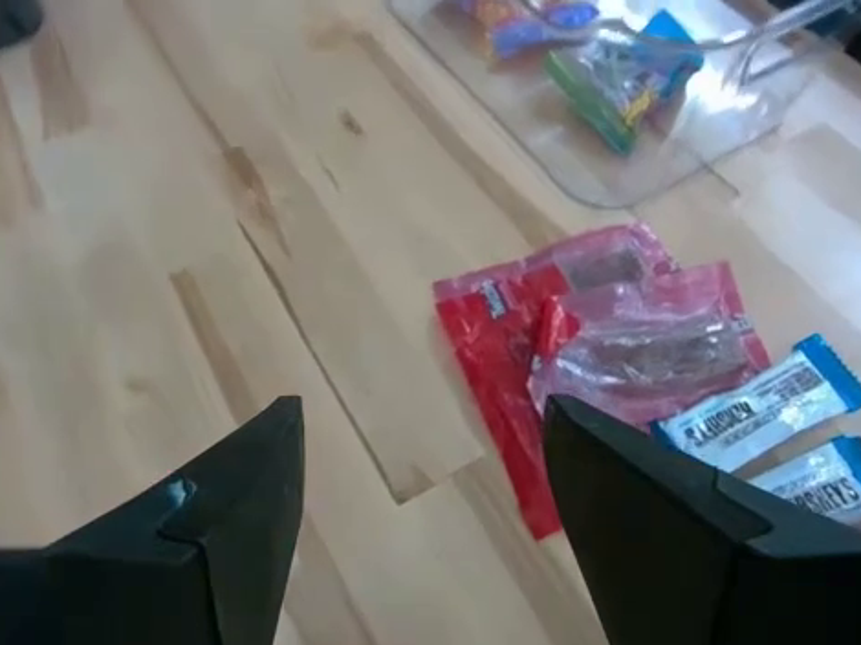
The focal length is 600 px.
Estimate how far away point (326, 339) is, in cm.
27.8
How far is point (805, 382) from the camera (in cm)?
24.5
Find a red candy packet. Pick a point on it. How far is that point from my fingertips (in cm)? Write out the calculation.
Where the fingertips would meet: pixel (442, 428), depth ≈ 10.9 cm
Red candy packet: pixel (649, 345), depth ≈ 25.8 cm
Ahead = object depth − fingertip depth = 25.8 − 10.9 = 14.9 cm
Right of the fingertips ≈ 10.4 cm
Down from the fingertips ≈ -1.0 cm
Total distance = √(ahead² + right² + down²) = √(14.9² + 10.4² + (-1.0)²) = 18.2 cm
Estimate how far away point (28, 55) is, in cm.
38.7
